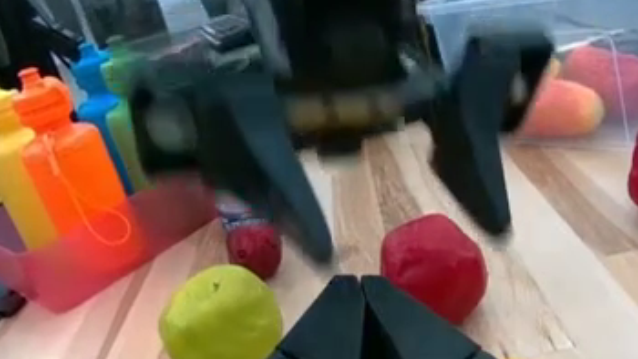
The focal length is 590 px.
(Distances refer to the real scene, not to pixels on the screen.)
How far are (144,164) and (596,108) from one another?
435mm

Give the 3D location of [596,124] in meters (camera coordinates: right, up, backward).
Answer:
(0.251, 0.049, -0.544)

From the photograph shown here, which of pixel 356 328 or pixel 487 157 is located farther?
pixel 487 157

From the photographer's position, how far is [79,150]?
51.4 centimetres

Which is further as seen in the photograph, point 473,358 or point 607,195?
point 607,195

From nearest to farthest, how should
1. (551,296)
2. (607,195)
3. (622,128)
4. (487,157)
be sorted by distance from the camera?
(487,157) < (551,296) < (607,195) < (622,128)

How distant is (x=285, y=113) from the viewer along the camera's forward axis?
0.224 meters

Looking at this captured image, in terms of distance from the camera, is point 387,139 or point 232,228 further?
point 387,139

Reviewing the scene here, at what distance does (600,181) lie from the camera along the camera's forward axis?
487 millimetres

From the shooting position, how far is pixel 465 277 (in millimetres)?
353

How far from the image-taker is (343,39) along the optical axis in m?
0.248

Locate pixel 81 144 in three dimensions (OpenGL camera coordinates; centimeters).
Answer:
(-20.9, 3.0, -51.6)

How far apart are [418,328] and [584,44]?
0.500 m

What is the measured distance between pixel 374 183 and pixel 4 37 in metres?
0.473

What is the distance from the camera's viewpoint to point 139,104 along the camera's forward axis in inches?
8.96

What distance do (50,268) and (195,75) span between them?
0.349 metres

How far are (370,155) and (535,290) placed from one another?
322 millimetres

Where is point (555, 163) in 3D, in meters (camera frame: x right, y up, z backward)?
(0.212, 0.014, -0.539)

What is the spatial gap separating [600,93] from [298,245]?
1.371ft

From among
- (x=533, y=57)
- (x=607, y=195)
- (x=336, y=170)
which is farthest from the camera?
(x=336, y=170)

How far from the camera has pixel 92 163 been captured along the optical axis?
20.57 inches

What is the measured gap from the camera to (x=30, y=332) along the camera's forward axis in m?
0.496

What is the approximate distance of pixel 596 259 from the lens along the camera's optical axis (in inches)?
15.51
